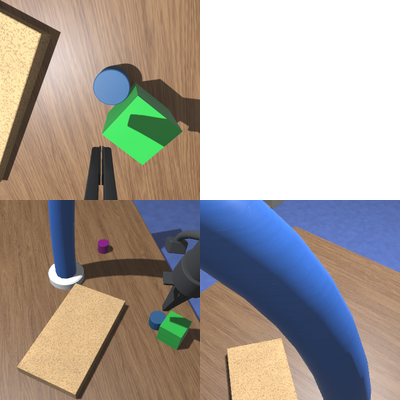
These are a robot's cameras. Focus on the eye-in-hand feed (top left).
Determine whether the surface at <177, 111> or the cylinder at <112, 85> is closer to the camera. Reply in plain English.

The nearer one is the cylinder at <112, 85>.

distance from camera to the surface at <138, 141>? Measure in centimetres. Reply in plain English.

I'd say 15 cm.

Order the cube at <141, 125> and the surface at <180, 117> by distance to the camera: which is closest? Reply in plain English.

Should be the cube at <141, 125>.

